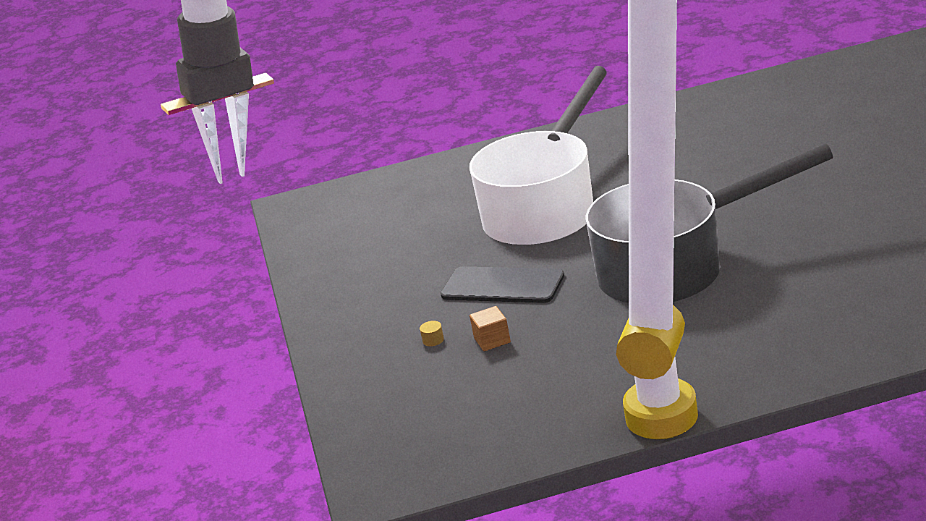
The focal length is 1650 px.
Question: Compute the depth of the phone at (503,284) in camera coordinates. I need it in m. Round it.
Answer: About 2.2 meters.

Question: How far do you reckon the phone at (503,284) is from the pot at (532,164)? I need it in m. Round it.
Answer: Just about 0.3 meters.

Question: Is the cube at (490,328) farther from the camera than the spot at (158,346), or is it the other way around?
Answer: The spot at (158,346) is more distant.

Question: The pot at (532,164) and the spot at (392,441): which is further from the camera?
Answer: My answer is the pot at (532,164).

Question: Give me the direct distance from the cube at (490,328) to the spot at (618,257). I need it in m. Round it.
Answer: Estimated: 0.2 meters.

